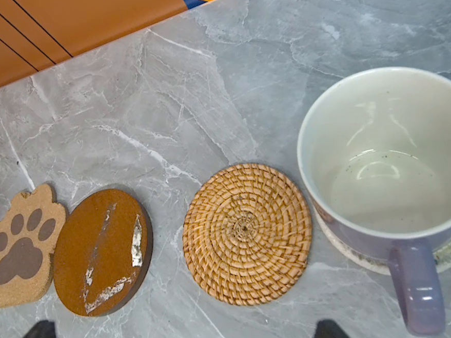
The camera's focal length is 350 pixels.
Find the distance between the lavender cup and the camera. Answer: It's about 0.243 m away.
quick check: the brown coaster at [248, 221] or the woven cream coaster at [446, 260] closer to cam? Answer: It looks like the woven cream coaster is nearer.
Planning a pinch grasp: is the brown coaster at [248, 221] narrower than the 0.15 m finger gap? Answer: Yes.
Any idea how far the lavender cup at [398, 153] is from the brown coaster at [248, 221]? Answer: 0.119 m
